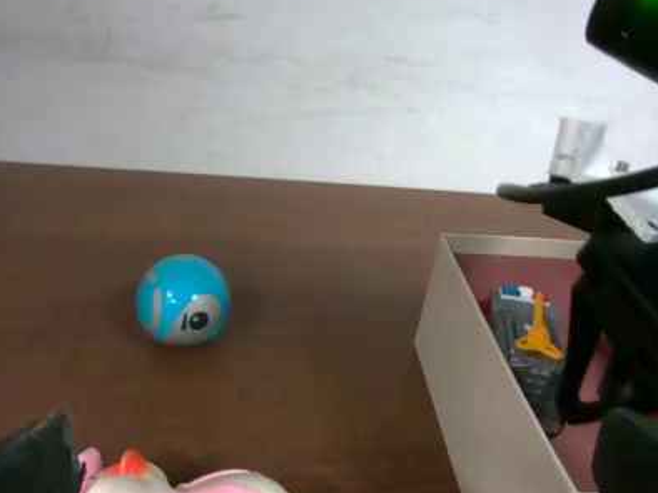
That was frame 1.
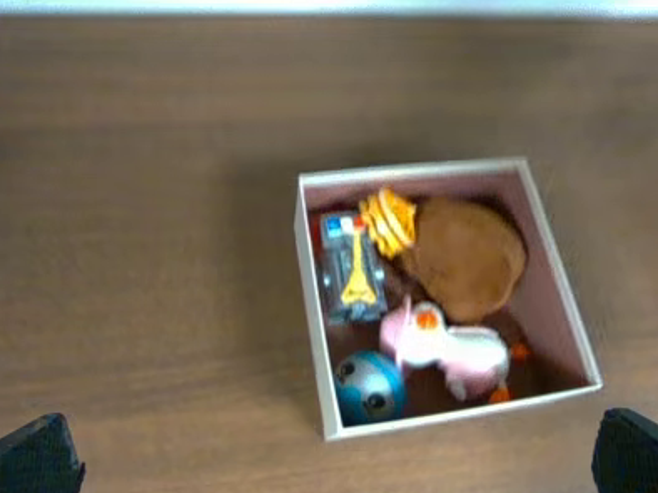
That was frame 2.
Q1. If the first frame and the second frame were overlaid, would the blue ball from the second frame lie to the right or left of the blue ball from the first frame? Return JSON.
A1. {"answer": "right"}

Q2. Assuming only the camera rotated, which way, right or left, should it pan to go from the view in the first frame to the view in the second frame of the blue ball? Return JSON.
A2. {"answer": "left"}

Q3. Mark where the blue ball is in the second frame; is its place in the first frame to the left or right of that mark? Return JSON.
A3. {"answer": "left"}

